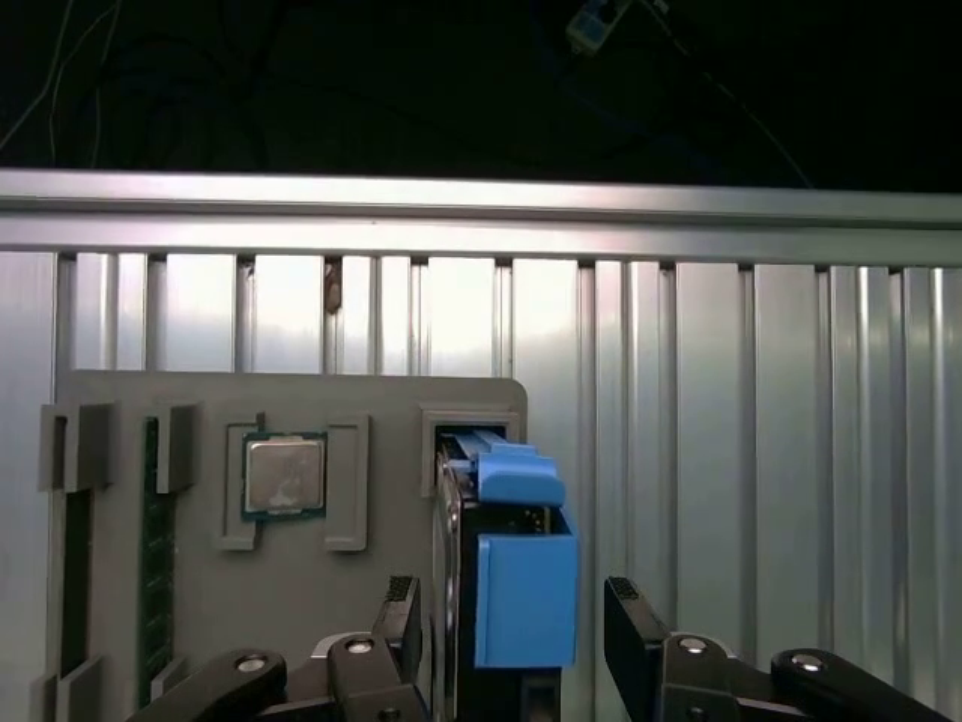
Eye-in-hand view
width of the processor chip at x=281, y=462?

3.3 cm

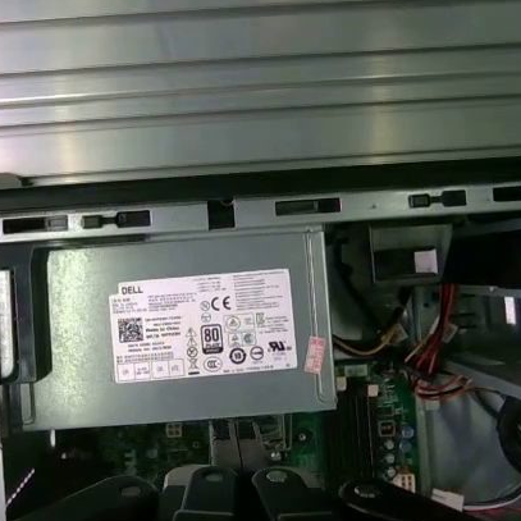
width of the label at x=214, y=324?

4.2 cm

